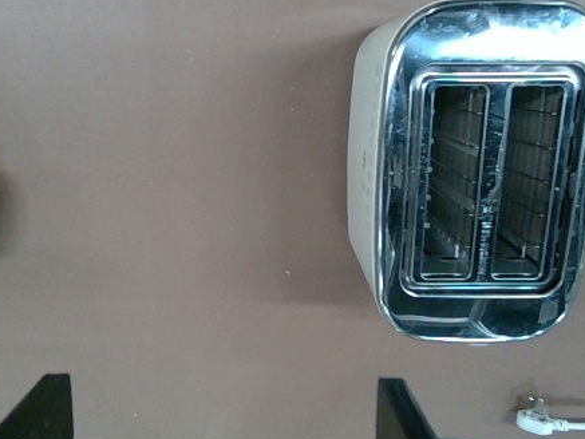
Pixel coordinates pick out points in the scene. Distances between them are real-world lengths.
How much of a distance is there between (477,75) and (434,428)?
452 millimetres

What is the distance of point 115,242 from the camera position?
558mm

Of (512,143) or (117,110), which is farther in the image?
(117,110)

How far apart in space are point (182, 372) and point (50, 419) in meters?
0.49

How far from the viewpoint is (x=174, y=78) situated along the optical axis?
20.18 inches

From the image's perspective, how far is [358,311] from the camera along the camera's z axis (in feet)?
1.93

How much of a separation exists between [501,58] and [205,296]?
38.3 centimetres

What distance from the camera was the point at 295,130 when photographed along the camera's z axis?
0.53m

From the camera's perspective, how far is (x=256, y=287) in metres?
0.58

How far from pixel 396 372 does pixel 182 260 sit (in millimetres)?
279

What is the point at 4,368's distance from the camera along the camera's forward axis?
23.37 inches

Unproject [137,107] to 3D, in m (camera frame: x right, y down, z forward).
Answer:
(-0.159, -0.115, 0.519)

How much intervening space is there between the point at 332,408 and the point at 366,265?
267mm

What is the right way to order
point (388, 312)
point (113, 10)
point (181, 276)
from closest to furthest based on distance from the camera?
point (388, 312)
point (113, 10)
point (181, 276)

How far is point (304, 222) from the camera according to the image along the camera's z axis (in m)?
0.56

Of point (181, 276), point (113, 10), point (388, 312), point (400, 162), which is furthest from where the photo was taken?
point (181, 276)

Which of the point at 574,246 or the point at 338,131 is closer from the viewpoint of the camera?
the point at 574,246

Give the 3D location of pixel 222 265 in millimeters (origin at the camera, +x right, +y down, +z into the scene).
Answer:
(-77, 51, 569)

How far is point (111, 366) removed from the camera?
597 mm

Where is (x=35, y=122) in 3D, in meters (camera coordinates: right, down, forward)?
(-0.268, -0.101, 0.520)

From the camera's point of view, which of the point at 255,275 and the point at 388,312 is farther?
the point at 255,275

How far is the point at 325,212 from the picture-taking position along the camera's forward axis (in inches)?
21.92

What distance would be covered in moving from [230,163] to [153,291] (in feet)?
0.56
